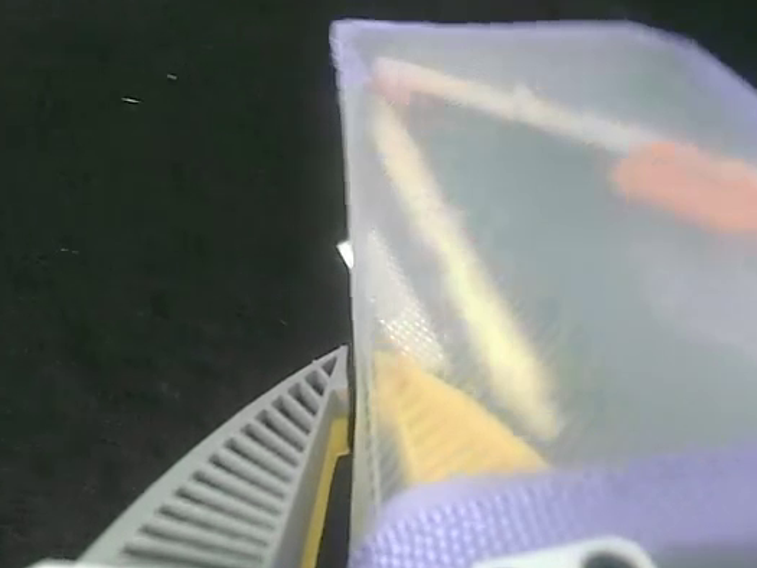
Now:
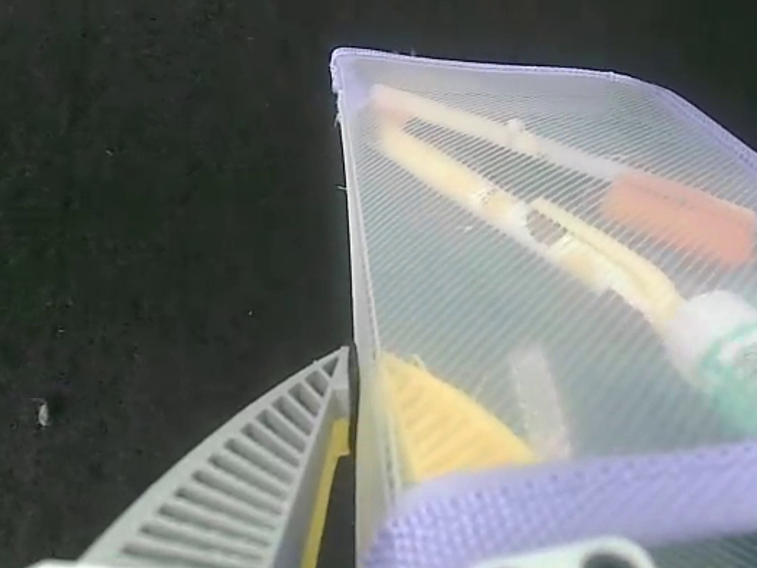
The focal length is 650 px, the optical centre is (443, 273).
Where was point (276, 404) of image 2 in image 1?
on the gripper
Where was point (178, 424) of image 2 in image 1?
[40, 402]
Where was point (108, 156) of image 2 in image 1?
out of view
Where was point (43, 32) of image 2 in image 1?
out of view
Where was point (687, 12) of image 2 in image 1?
out of view
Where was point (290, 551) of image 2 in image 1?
on the gripper
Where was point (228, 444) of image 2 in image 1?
on the gripper
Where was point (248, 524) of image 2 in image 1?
on the gripper
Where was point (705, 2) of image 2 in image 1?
out of view
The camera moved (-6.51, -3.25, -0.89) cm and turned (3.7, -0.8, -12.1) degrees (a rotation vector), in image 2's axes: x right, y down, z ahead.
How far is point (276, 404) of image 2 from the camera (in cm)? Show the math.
In image 1: it moves with the camera, so can't triangulate
Estimated depth ≈ 11.8 cm
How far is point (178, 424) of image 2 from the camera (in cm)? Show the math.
In image 1: (40, 402)
Lens distortion: small
Corrected for the turn = (40, 402) rotated by (-3.7, 0.8, 12.1) degrees = (26, 357)
Disparity in x = 26 - 178 = -152 px
Pixels from centre = 26 - 443 = -417 px
Depth = (focal length * move right - pixels from centre * move ahead) / disparity = (650 * (-6.51) - (-417) * (-0.89)) / (-152) = (-4231.5 - 371.13) / (-152) = -4602.63 / (-152) = 30.3 cm
